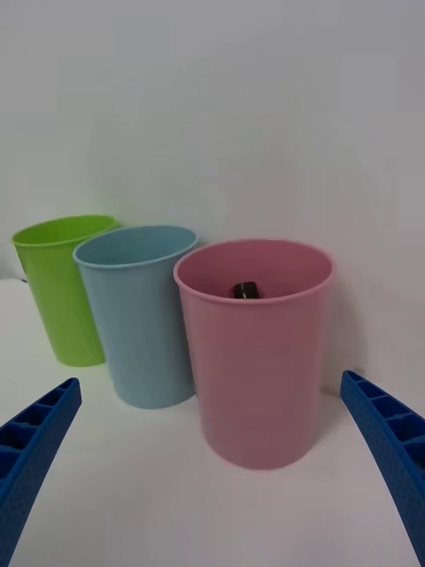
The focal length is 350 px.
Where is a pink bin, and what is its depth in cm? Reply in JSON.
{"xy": [257, 383], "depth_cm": 33.5}
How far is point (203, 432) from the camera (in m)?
0.446
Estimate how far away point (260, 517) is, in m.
0.345
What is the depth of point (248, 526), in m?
0.338
